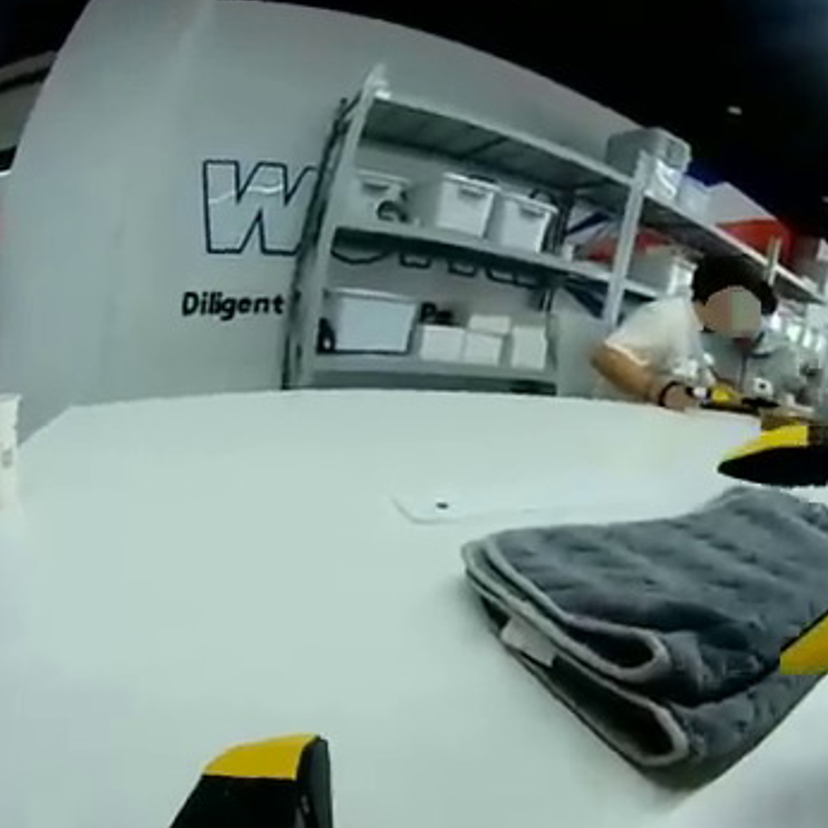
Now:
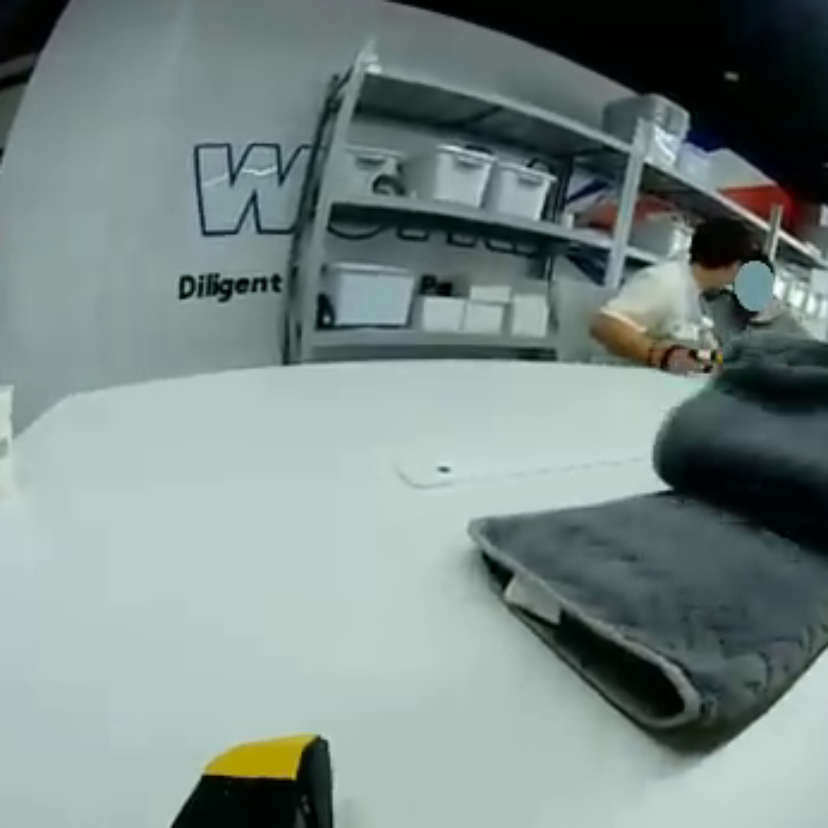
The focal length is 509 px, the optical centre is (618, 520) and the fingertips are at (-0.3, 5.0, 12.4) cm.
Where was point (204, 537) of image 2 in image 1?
[205, 560]
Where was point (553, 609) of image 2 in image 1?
[547, 653]
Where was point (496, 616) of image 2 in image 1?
[493, 652]
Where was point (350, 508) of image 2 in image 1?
[349, 538]
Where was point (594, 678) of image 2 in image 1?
[588, 716]
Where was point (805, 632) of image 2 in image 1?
[792, 674]
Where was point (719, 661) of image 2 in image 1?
[707, 703]
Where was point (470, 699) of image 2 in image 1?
[466, 732]
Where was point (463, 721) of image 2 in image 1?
[459, 753]
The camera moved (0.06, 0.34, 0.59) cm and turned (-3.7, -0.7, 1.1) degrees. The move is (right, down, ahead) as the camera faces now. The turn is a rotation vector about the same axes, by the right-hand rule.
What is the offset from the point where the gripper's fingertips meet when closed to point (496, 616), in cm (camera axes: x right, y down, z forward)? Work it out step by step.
Match in image 1: (493, 652)
Lens distortion: small
Without the rotation = (493, 652) rotated by (3.7, 0.7, -1.1) degrees = (504, 619)
Parallax in x = 504 − 496 = 8 px, too small to triangulate
Depth by eye ≈ 22.0 cm
Right of the camera ≈ -5.4 cm
Down from the camera ≈ 4.3 cm
From the fingertips = (right, down, depth) − fingertips = (-5.4, 4.3, 22.0) − (-0.3, 5.0, 12.4) = (-5.1, -0.7, 9.6) cm
Is that point where the fingertips would close? no
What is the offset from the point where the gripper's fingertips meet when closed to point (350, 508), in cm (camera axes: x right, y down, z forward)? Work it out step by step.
Match in image 1: (349, 538)
Lens distortion: too large to triangulate
Depth by eye ≈ 28.7 cm
Right of the camera ≈ -16.8 cm
Down from the camera ≈ -0.8 cm
From the fingertips = (right, down, depth) − fingertips = (-16.8, -0.8, 28.7) − (-0.3, 5.0, 12.4) = (-16.5, -5.8, 16.3) cm
Is that point where the fingertips would close? no
